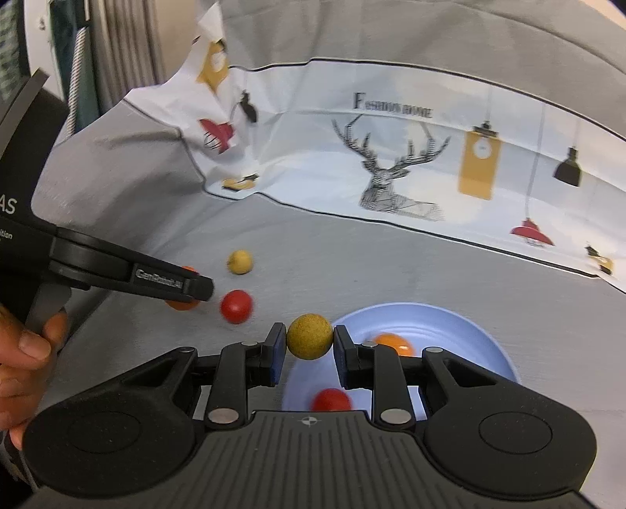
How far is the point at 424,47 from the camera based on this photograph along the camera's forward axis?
0.335 meters

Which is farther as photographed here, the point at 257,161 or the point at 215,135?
the point at 257,161

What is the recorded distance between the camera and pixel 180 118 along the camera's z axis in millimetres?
353

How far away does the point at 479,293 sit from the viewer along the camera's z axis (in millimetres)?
289

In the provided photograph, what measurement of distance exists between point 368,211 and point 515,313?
0.782 ft

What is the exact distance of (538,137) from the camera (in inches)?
13.00

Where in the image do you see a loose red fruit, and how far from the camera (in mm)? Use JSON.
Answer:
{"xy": [236, 306], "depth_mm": 269}

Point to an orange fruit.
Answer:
(392, 342)

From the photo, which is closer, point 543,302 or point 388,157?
point 543,302

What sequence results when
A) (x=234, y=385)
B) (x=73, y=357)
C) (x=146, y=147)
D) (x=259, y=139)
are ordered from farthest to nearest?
1. (x=259, y=139)
2. (x=146, y=147)
3. (x=73, y=357)
4. (x=234, y=385)

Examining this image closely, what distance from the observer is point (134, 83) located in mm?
638

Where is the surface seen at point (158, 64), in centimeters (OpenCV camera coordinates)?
(-48.6, -62.9, 68.2)

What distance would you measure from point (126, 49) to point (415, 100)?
807 mm

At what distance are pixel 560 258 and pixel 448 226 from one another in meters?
0.190

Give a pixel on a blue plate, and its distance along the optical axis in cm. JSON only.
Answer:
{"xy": [462, 325], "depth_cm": 24.2}

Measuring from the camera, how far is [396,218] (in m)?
0.387

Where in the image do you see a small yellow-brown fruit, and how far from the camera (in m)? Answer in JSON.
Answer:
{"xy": [310, 331], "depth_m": 0.136}

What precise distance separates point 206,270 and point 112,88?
2.283 feet

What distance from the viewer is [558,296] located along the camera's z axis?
0.270m

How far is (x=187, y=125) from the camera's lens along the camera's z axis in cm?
35.9

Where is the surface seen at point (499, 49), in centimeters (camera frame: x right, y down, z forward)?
(29.0, -32.7, 28.9)
